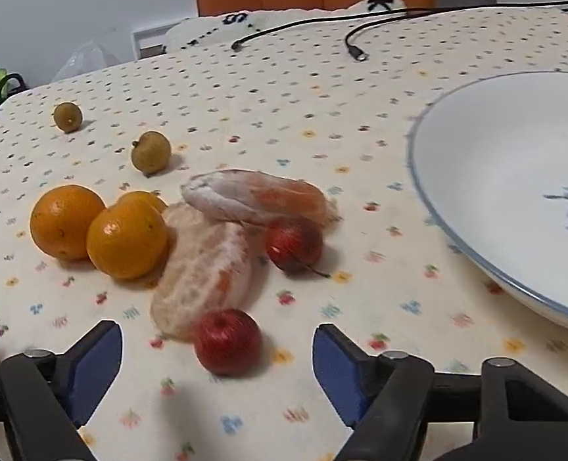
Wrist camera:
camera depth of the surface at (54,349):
8.0 in
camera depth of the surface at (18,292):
9.4 in
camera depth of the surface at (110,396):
7.1 in
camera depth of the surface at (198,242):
8.8 in
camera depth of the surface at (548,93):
10.3 in
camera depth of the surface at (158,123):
15.2 in
